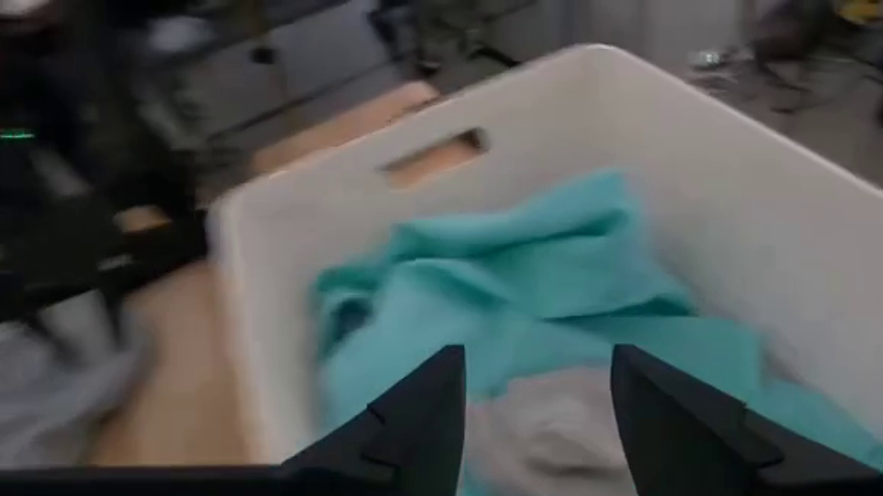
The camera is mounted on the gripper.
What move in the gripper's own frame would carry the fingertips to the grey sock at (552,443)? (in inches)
Move 1 in to the right, 6 in down and 7 in forward.

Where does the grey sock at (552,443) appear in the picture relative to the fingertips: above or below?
In the picture, the grey sock at (552,443) is below the fingertips.

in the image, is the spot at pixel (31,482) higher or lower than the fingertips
The spot at pixel (31,482) is lower in the image.

